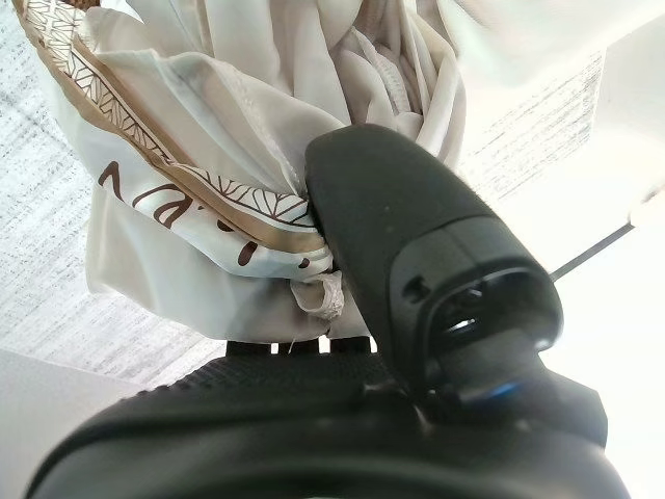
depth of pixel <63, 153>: 737 mm
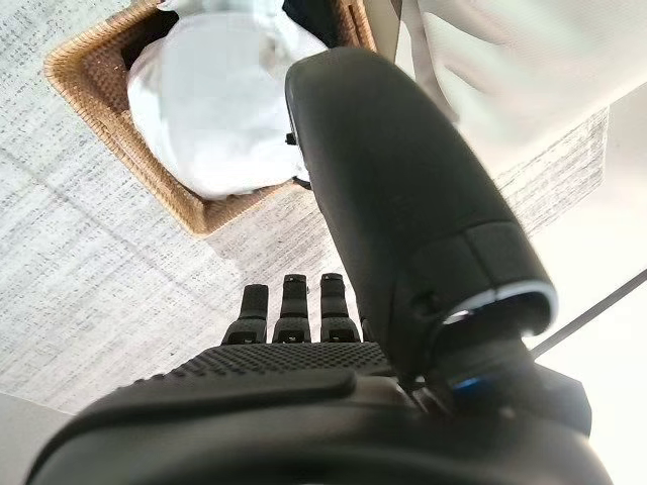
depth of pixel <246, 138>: 486 mm
